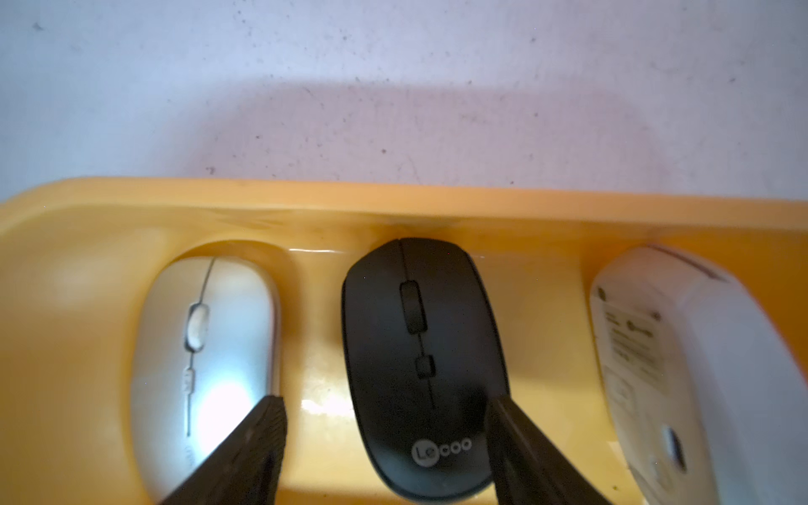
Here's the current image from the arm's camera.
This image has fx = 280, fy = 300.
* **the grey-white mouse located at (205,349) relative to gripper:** left: 7.2 cm, then up: 0.8 cm, then forward: 1.8 cm
